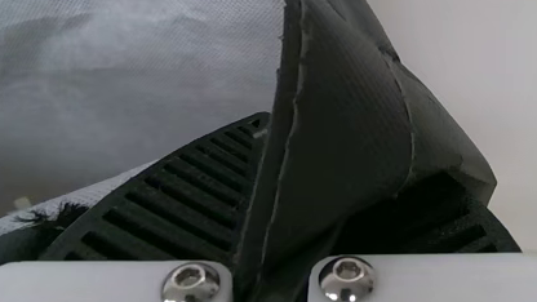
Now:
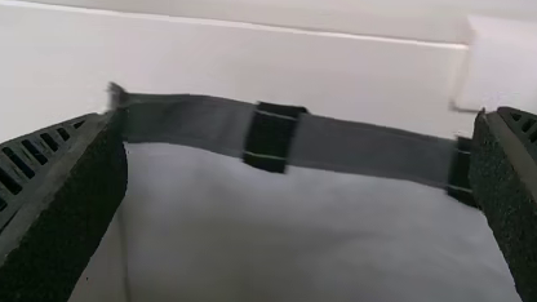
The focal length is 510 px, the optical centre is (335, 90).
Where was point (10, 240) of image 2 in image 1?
on the gripper
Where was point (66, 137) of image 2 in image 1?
on the gripper
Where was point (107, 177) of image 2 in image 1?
on the gripper
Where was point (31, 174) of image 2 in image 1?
on the gripper
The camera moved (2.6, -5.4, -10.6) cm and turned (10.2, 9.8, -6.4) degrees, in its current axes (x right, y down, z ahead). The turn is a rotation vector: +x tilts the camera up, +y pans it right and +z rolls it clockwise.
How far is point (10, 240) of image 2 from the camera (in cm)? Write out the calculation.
Same point in image 1: it moves with the camera, so can't triangulate
Depth by eye ≈ 7.2 cm
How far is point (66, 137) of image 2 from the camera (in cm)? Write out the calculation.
Same point in image 1: it moves with the camera, so can't triangulate
Depth by eye ≈ 10.1 cm
